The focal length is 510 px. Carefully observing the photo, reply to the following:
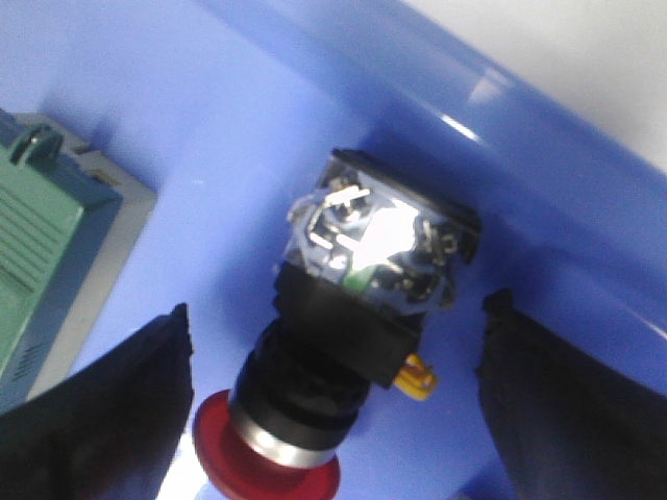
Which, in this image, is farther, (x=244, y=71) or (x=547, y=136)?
(x=244, y=71)

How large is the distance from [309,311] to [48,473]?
0.053 m

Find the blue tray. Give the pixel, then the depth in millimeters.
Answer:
[262, 116], 130 millimeters

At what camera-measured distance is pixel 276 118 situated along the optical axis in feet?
0.424

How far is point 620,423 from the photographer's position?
0.070 meters

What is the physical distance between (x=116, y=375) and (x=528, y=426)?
0.073 meters

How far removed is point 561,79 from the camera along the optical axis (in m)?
0.113

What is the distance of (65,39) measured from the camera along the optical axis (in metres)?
0.141

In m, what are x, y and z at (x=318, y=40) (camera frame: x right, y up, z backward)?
(-0.003, 0.036, -0.098)

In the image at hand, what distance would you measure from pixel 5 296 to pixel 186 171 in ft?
0.172

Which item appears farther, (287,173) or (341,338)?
(287,173)

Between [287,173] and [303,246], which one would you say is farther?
[287,173]

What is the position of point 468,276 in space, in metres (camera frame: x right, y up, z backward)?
(0.033, -0.012, -0.125)

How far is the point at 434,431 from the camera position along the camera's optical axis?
0.443 feet

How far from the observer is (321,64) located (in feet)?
0.354

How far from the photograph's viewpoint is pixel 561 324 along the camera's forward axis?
12.2 cm

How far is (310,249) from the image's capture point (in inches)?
4.06

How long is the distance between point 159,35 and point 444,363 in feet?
0.366

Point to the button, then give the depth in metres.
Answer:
(349, 345), 0.103 metres
